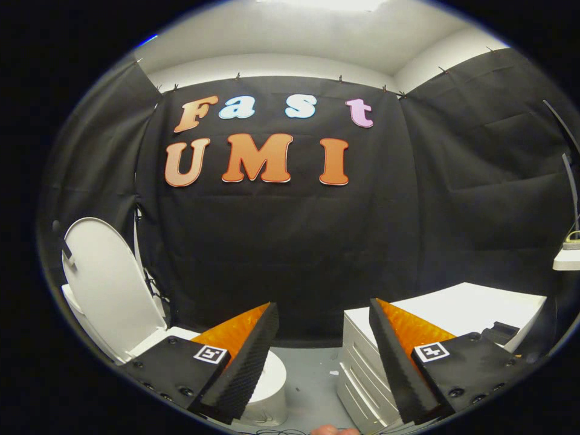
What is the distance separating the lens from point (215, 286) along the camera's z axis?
1308 millimetres

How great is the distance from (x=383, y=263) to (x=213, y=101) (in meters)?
1.979

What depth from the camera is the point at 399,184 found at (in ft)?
3.980

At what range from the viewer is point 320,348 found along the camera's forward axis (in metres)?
1.362

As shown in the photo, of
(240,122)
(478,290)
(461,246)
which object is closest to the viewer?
(478,290)

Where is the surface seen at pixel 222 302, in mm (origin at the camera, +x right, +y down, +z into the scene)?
(-555, 738, 1313)

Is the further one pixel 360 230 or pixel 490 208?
pixel 360 230

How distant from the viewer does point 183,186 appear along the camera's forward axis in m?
1.265

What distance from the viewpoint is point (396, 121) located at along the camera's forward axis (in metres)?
1.227

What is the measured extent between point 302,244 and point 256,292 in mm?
534

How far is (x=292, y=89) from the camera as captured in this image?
1.257m

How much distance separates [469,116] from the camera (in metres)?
0.629

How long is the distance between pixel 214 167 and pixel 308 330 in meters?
1.582

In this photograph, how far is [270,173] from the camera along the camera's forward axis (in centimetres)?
123.0

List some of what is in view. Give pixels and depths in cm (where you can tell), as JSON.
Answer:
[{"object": "white drawer cabinet", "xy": [362, 374]}, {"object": "toilet", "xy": [272, 386]}, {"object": "black cloth wall", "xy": [296, 241], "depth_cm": 125.2}, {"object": "floor", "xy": [311, 377]}]

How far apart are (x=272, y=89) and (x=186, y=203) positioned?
3.982 feet

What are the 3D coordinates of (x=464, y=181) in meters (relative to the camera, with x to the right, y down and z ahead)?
(1.028, -0.263, 0.792)

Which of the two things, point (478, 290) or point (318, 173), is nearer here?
point (478, 290)
